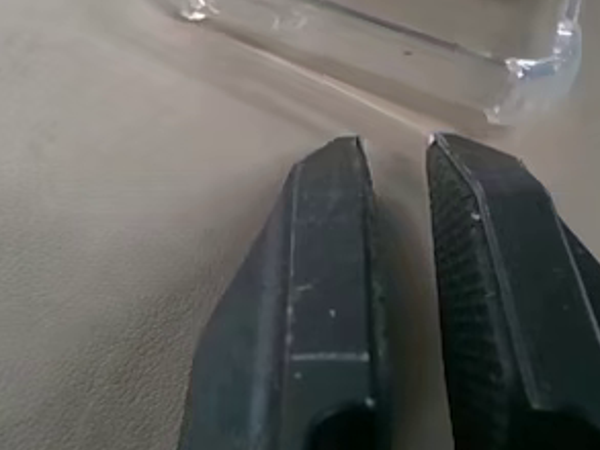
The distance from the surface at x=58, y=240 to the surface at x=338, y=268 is 4.0 cm.
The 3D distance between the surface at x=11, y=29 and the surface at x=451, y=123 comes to 6.6 cm.
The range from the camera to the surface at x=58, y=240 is 9.6 cm.
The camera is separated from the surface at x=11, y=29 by 11.1 cm.
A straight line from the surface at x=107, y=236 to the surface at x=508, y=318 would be 5.1 cm long.
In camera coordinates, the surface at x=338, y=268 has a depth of 7.2 cm.
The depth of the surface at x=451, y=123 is 12.4 cm.
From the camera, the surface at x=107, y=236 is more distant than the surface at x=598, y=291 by 2.8 cm.
